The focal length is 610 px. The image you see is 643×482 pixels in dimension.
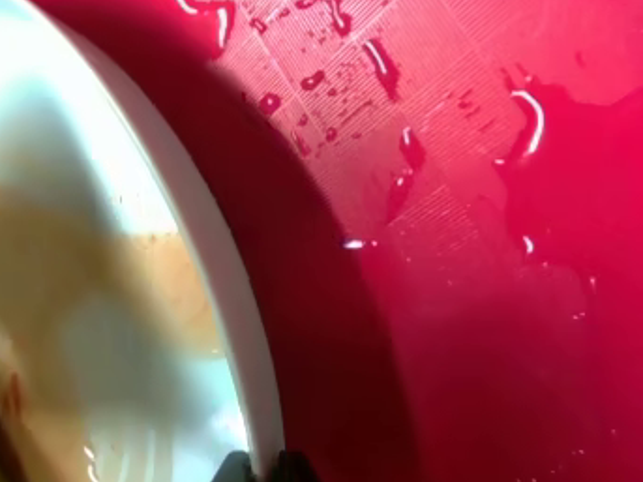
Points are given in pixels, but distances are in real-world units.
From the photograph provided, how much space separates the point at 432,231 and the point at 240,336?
0.111 feet

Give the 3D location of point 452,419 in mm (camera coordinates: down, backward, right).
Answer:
(26, -90, 19)

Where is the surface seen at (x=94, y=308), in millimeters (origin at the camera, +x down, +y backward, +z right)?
(14, -123, -47)

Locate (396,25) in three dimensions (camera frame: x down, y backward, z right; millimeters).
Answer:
(-30, -87, 10)

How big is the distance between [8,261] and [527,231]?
11.4 cm

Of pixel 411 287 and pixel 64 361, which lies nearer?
pixel 411 287

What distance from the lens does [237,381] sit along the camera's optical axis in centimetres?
9.2

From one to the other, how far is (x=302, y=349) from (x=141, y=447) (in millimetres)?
47

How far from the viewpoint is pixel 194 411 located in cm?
11.2

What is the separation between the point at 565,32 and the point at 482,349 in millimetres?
42

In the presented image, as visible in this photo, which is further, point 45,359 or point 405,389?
point 45,359

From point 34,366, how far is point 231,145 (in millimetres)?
78

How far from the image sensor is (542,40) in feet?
0.256

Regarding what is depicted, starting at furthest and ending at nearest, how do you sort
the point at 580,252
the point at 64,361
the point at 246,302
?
the point at 64,361 > the point at 246,302 > the point at 580,252

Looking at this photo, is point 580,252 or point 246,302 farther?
point 246,302

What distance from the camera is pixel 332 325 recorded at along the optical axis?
98mm

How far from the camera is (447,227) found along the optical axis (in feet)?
0.285

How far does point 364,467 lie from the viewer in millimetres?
99

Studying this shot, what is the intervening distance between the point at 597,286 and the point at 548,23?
0.033 meters

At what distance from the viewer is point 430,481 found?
0.093 m

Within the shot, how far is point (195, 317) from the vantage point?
0.108 m

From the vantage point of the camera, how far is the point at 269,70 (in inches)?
3.83

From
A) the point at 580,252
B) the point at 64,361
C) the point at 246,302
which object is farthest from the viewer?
the point at 64,361
